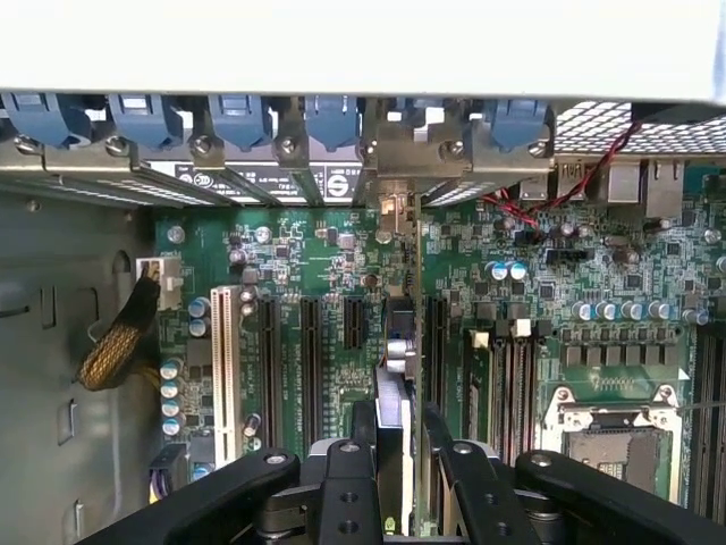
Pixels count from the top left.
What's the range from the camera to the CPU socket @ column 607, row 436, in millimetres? ~229 millimetres.
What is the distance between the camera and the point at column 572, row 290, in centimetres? ~23 centimetres.
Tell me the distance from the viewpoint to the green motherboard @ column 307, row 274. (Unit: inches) ~9 inches.
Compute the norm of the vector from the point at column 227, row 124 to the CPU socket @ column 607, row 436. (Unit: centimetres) ~24 centimetres.
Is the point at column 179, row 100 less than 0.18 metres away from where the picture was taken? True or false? True.
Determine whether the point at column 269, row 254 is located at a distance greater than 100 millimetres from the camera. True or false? True.
